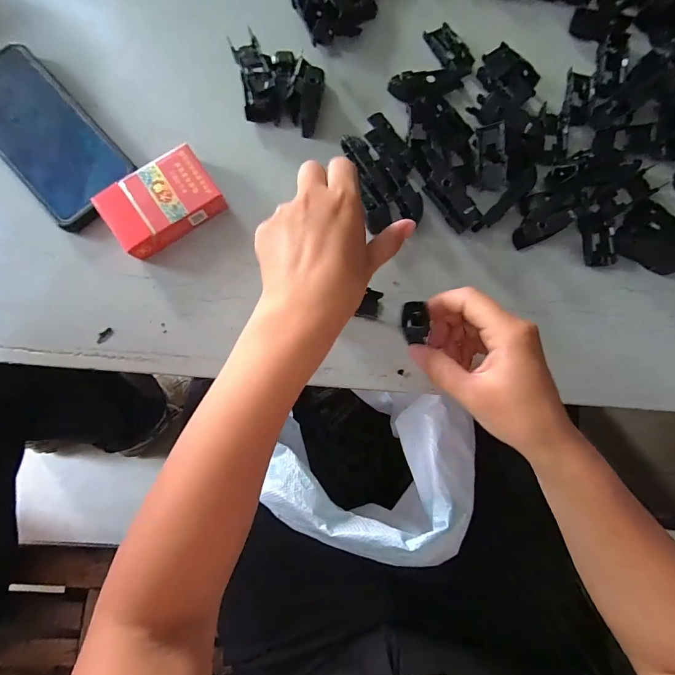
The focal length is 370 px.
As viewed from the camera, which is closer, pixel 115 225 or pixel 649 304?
pixel 115 225

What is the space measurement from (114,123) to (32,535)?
0.838 m

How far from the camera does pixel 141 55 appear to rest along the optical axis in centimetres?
34.0

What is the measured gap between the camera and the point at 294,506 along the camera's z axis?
348 mm

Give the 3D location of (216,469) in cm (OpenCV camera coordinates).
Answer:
(-6.6, 7.2, 20.0)

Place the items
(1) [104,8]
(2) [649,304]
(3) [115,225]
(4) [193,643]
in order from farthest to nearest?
(1) [104,8]
(2) [649,304]
(3) [115,225]
(4) [193,643]

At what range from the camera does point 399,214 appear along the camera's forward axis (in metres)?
0.309

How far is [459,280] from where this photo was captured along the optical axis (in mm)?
318

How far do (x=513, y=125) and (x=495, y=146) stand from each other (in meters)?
0.027

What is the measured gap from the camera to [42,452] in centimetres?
77.1

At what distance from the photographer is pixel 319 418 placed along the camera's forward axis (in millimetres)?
672

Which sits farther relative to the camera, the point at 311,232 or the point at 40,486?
the point at 40,486

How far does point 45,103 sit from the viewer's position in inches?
12.44

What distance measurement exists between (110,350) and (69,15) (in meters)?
0.325

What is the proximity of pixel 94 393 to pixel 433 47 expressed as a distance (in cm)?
65.1

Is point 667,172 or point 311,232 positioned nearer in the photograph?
point 311,232

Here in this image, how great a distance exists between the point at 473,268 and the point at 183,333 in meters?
0.251

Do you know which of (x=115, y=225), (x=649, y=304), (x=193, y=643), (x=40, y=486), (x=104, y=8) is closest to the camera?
(x=193, y=643)

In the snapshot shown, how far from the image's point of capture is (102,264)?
0.311 m

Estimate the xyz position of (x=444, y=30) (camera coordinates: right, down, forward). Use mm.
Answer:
(101, -289, 346)

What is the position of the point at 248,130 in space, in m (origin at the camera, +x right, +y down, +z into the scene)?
(-0.079, -0.185, 0.328)

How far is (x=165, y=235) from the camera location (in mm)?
295

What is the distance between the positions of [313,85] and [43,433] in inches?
22.83
